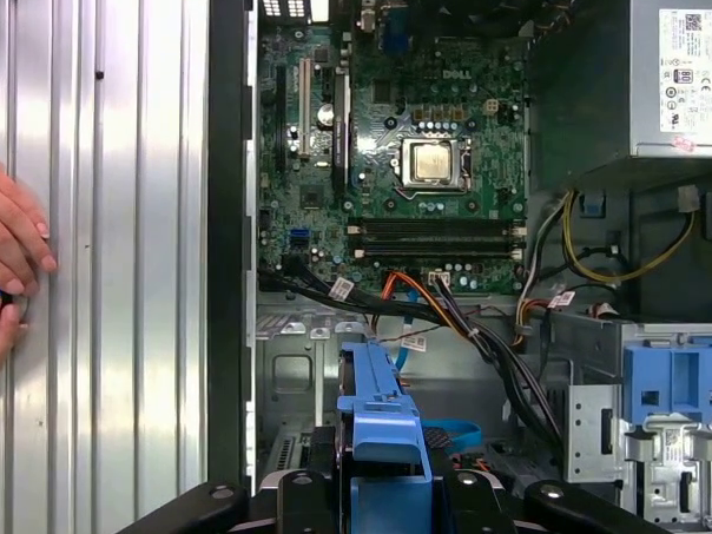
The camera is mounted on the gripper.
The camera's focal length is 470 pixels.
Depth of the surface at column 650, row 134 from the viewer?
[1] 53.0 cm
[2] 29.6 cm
[2] 29.6 cm

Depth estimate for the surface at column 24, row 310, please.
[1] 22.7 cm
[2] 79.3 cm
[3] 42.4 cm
[3] 42.4 cm

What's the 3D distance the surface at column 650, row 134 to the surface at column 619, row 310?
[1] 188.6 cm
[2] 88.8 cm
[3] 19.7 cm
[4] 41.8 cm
[3] 19.7 cm

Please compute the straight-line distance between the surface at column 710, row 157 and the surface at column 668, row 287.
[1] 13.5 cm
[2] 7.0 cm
[1] 13.5 cm

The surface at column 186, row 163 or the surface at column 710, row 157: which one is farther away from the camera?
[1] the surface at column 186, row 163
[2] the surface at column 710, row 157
[1] the surface at column 186, row 163

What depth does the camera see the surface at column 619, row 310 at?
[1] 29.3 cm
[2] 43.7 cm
[2] 43.7 cm

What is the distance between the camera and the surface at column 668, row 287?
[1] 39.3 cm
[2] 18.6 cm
[1] 39.3 cm

